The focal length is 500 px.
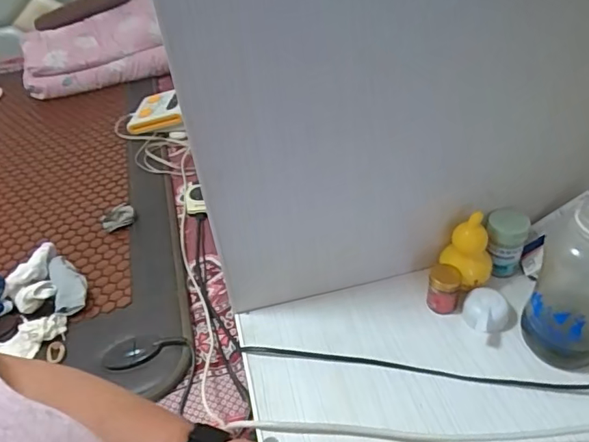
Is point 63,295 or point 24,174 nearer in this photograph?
point 63,295

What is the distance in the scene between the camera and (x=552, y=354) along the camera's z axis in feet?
1.803

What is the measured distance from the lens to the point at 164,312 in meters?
1.046

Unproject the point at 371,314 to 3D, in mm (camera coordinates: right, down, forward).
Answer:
(98, 118, 634)

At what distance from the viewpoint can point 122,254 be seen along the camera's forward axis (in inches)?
47.52

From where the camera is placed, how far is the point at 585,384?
529 mm

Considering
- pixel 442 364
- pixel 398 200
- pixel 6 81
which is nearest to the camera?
pixel 442 364

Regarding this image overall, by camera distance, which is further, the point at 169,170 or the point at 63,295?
the point at 169,170

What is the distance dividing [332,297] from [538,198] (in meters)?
0.310

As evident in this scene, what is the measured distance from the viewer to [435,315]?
2.079ft

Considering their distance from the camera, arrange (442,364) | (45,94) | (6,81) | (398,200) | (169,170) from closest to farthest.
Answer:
1. (442,364)
2. (398,200)
3. (169,170)
4. (45,94)
5. (6,81)

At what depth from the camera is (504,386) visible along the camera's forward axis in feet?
1.786

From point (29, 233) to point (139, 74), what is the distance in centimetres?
81.3

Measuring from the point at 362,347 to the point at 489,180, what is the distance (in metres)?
0.272

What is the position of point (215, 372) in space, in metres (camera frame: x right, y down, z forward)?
(-0.146, 0.281, 0.940)

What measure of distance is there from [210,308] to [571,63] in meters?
0.793

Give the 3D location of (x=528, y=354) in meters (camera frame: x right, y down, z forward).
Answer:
(0.268, 0.153, 0.570)

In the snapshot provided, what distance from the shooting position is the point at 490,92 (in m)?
0.564

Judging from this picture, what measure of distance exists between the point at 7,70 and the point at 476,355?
6.794ft

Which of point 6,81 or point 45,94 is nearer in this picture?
point 45,94

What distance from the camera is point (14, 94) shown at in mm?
1918

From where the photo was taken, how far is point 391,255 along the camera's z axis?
68.0 centimetres

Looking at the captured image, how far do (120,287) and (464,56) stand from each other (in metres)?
0.884
